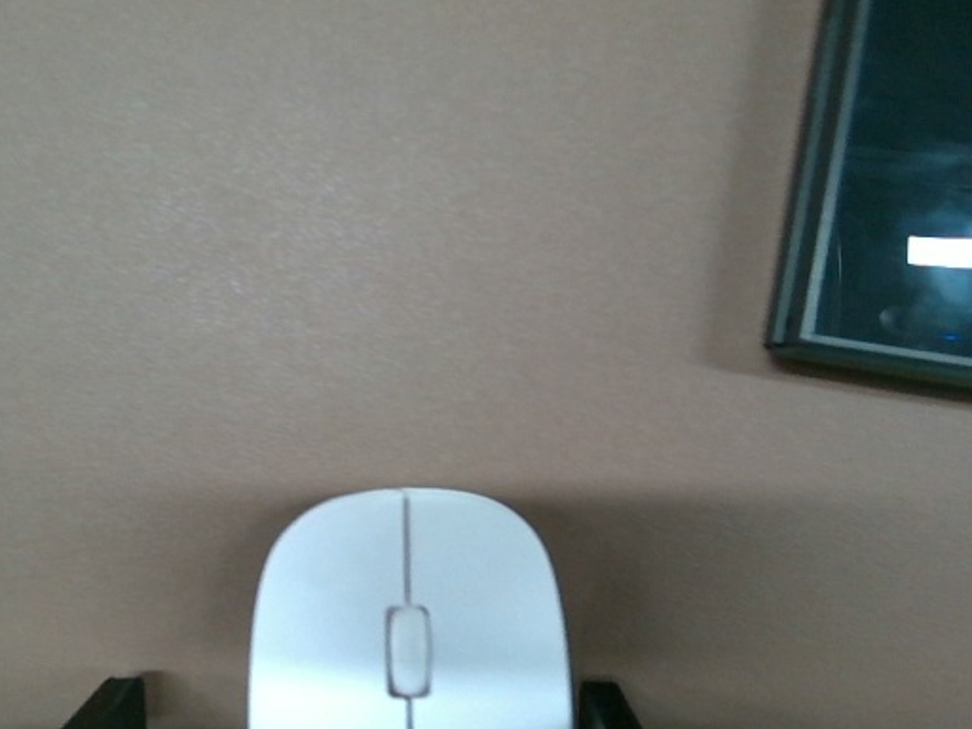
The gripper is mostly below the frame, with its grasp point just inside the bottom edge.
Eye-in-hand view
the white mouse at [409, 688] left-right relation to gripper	right
